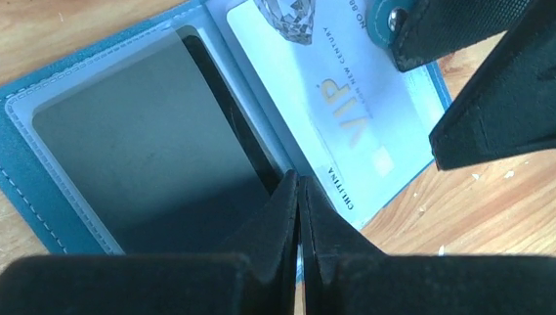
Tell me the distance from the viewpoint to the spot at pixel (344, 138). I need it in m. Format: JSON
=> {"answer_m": 0.153}
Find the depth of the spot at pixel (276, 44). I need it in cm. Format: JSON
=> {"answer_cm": 14.1}
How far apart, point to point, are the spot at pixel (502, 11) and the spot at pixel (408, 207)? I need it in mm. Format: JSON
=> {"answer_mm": 88}
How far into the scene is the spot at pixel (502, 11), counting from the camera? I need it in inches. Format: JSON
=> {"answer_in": 5.6}
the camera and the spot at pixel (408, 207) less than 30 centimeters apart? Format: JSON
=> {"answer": true}
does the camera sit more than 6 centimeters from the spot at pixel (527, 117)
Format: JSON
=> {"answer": true}
